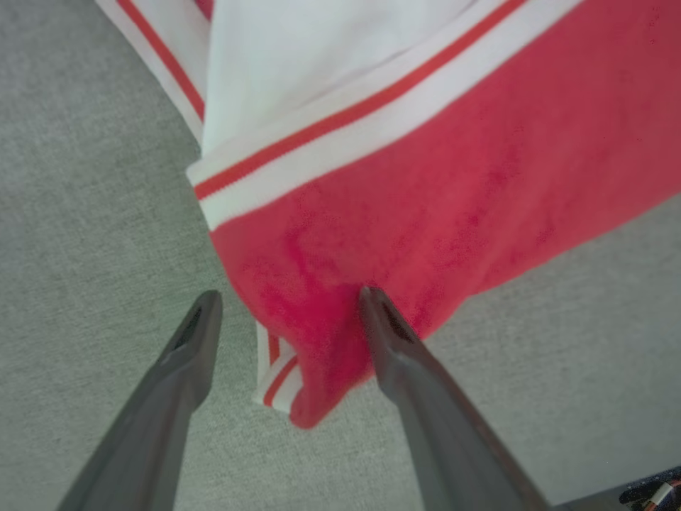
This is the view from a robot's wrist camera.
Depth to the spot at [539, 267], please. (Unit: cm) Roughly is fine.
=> 14 centimeters.
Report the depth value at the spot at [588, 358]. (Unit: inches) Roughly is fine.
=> 6 inches.
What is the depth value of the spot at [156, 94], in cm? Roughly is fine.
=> 11 centimeters.
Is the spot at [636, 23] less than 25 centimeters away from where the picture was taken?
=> Yep.
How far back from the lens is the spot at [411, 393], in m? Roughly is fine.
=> 0.08 meters.
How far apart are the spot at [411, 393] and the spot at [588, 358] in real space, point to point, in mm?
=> 122 millimeters.
